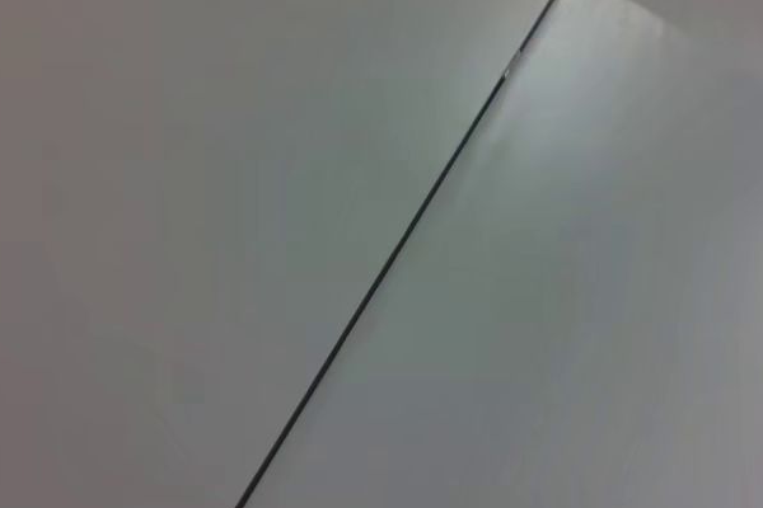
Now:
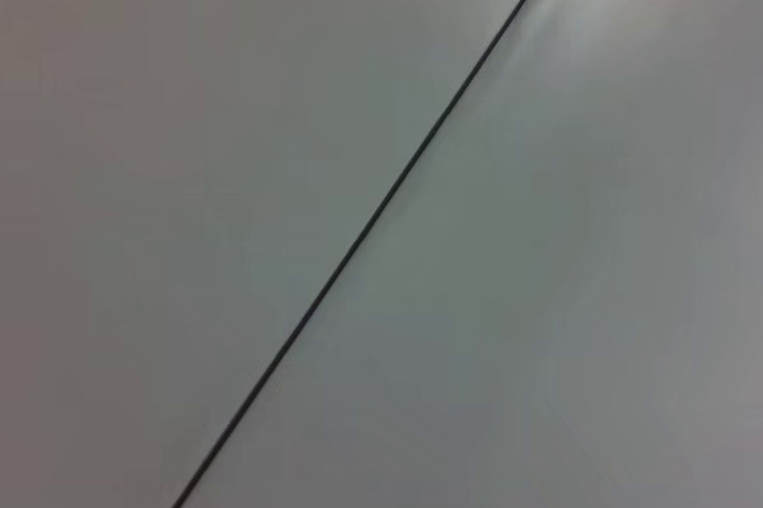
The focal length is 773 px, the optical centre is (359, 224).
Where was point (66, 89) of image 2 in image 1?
[28, 241]
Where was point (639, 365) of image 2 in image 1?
[608, 488]
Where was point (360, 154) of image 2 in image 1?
[320, 287]
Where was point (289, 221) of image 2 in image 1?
[250, 359]
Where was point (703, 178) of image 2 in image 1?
[656, 293]
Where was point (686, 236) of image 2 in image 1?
[644, 352]
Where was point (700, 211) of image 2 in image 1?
[655, 326]
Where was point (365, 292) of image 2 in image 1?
[329, 428]
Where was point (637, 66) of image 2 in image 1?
[583, 188]
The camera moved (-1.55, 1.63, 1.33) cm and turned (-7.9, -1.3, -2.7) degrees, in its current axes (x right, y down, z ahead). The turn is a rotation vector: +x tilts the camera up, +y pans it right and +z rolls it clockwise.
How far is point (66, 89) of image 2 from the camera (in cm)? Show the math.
Same point in image 1: (28, 241)
Lens distortion: small
Without the rotation = (28, 241) rotated by (7.9, 1.3, 2.7) degrees = (48, 119)
Parallax in y = 119 - 89 = 30 px
Pixels from centre = 119 - 224 = -105 px
Depth = (focal length × move down - pixels from centre × move ahead) / parallax = (773 × 1.63 - (-105) × 1.33) / 30 = (1259.99 - (-139.65)) / 30 = 1399.64 / 30 = 46.7 cm
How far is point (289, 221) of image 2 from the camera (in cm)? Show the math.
Same point in image 1: (250, 359)
Lens distortion: small
Without the rotation = (250, 359) rotated by (7.9, 1.3, 2.7) degrees = (266, 246)
Parallax in y = 246 - 221 = 25 px
Pixels from centre = 246 - 224 = 22 px
Depth = (focal length × move down - pixels from centre × move ahead) / parallax = (773 × 1.63 - 22 × 1.33) / 25 = (1259.99 - 29.26) / 25 = 1230.73 / 25 = 49.2 cm
